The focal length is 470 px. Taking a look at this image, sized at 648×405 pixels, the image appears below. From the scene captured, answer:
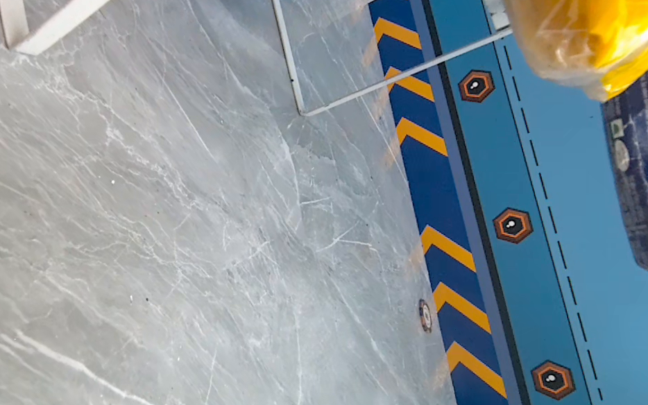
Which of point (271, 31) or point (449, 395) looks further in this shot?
point (449, 395)

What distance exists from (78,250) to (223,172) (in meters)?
0.127

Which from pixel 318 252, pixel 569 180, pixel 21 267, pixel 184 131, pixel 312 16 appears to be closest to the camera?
pixel 21 267

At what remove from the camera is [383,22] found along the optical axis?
84.1 cm

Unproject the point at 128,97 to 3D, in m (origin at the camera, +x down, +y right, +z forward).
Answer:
(-0.052, -0.102, 0.229)

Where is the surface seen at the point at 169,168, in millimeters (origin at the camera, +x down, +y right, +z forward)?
(-18, -85, 246)

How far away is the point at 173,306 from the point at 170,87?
0.121m

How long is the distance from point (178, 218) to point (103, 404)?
0.100m

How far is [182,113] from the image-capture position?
26.9 cm

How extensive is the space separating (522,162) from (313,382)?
526 mm

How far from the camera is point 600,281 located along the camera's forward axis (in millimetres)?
719

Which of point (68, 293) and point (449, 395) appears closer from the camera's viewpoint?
point (68, 293)

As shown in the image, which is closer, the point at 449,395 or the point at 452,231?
the point at 449,395

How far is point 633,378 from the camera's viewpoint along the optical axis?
27.51 inches

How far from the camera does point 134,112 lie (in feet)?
0.756

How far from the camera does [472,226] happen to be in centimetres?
77.1

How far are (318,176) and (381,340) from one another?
167mm

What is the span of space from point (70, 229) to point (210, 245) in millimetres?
97

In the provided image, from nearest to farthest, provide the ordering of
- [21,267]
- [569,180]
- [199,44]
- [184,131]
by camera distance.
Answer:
[21,267] < [184,131] < [199,44] < [569,180]

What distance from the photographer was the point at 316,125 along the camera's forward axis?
460 mm

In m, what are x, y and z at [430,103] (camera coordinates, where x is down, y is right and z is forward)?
(-0.141, 0.149, 0.806)

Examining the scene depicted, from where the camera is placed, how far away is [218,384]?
243 mm

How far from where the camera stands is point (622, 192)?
0.282 metres
